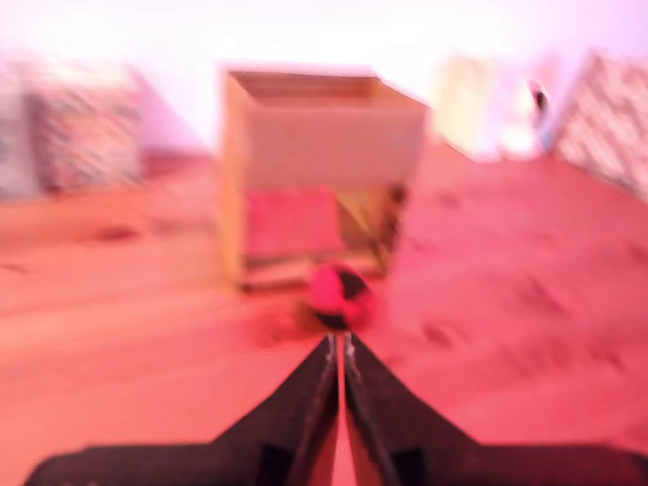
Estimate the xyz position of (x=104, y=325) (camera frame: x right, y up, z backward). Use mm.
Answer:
(-176, -66, -394)

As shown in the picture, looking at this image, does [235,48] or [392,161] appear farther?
[235,48]

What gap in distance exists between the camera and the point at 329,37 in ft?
2.399

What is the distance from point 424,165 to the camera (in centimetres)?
77.0

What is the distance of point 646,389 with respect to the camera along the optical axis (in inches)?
15.80

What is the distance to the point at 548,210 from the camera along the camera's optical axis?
2.205 feet

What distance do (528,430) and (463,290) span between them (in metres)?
0.163

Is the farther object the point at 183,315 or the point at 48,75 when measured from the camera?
the point at 48,75

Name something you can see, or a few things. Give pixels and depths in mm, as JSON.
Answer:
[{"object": "footbag", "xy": [339, 292], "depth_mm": 406}, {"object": "cardboard dice tower", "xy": [322, 138], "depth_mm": 389}, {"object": "wooden table", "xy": [535, 335], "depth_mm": 444}]

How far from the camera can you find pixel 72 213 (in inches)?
21.15

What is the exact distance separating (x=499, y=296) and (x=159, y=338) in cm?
32.0

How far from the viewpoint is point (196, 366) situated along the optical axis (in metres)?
0.368

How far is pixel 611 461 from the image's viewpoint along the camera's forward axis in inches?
2.12

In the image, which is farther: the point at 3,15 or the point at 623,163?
the point at 623,163

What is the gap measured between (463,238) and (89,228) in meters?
0.415

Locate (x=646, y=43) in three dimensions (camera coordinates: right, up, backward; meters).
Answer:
(0.641, 0.398, -0.982)

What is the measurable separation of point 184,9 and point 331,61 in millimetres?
225

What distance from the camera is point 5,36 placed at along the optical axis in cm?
58.1
